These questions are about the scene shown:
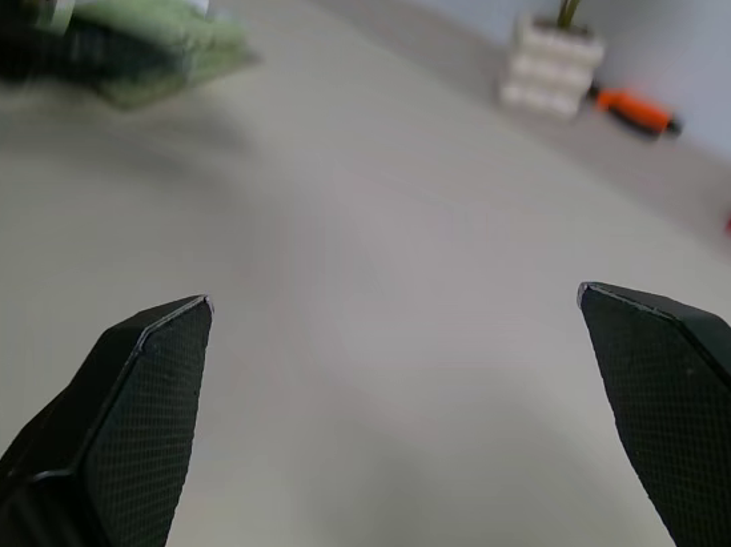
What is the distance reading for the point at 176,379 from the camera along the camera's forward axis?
81 mm

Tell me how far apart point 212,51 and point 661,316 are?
51.1 cm

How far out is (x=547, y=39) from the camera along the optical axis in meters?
0.510

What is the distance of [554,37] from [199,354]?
526 mm

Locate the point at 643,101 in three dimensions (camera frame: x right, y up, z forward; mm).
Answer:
(310, 192, 594)

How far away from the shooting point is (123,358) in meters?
0.067

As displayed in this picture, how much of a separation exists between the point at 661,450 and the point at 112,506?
7.5cm

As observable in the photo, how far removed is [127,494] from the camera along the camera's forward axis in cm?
6.3

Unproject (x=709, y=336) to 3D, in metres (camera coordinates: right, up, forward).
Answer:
(0.046, -0.008, 0.072)

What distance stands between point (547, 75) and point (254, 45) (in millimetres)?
301

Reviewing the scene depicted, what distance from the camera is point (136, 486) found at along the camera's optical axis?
0.215ft

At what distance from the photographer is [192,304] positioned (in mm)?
88

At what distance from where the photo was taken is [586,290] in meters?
0.104

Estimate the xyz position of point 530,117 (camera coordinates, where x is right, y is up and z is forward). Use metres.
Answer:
(0.169, 0.159, 0.543)

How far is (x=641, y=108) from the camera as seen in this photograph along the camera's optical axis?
57.9cm

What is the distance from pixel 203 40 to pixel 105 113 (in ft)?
0.530

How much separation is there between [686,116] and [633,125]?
0.196 ft

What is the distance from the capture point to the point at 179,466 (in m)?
0.082
